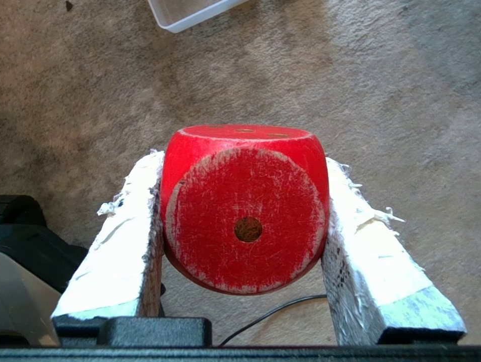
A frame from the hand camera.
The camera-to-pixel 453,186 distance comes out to 61 centimeters.
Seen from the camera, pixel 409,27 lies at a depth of 55 centimeters.
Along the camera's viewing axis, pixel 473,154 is 60 centimeters out.
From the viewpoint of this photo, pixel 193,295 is 60 centimeters away.
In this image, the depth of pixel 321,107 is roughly 56 centimeters.
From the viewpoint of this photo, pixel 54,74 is 51 centimeters away.
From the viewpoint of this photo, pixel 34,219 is 51 centimeters away.
